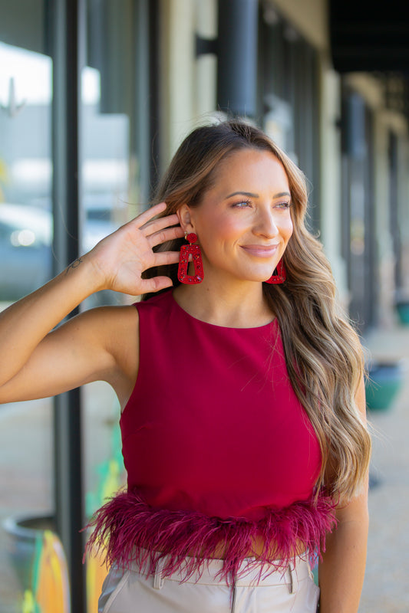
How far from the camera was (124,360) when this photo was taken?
5.50 feet

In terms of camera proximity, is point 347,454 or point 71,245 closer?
point 347,454

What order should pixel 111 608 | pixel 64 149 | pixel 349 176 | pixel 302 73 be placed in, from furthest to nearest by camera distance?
1. pixel 349 176
2. pixel 302 73
3. pixel 64 149
4. pixel 111 608

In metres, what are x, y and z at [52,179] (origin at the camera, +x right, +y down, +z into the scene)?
(-0.59, -0.49, 2.72)

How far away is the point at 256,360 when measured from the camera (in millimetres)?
1658

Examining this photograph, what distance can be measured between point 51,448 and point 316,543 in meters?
1.44

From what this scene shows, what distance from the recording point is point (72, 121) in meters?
2.78

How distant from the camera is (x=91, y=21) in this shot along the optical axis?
118 inches

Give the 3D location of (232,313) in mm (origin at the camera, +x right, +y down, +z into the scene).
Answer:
(70, 18, 1764)

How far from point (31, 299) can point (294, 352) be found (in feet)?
2.09

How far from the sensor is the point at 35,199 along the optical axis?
2.60 meters

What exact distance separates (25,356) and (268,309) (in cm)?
64

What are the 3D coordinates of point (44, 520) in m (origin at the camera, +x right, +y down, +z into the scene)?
(-0.63, 0.85, 2.76)

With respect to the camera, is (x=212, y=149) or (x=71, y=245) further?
(x=71, y=245)

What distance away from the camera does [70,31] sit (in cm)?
275

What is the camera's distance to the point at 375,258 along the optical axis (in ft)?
41.3

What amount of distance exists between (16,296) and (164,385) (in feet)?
3.56

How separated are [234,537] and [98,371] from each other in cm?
50

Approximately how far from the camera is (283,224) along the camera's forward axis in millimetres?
1680

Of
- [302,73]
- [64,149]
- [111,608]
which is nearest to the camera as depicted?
[111,608]

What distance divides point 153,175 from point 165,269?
1.78m

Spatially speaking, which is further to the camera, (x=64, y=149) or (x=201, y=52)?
(x=201, y=52)

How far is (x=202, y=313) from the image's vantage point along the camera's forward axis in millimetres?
1759
